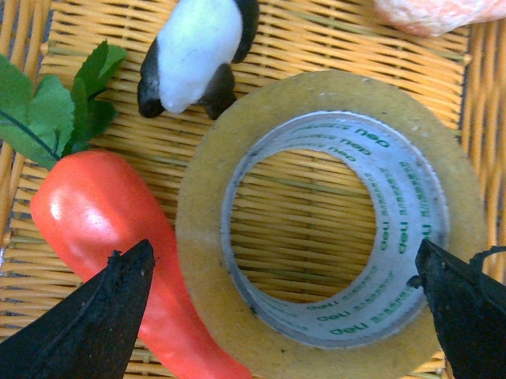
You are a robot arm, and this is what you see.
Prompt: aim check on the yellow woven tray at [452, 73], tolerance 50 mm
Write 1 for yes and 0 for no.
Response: 0

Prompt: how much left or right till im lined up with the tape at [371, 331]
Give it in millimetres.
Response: right 31

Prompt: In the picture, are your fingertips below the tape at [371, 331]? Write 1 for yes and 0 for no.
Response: 0

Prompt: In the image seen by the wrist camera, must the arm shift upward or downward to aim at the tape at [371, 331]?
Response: down

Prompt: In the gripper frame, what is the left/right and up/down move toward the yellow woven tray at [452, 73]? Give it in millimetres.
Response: right 100, up 39

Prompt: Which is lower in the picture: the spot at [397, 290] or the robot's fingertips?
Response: the spot at [397, 290]

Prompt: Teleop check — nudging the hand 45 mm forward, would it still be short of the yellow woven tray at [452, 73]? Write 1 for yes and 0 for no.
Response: 1

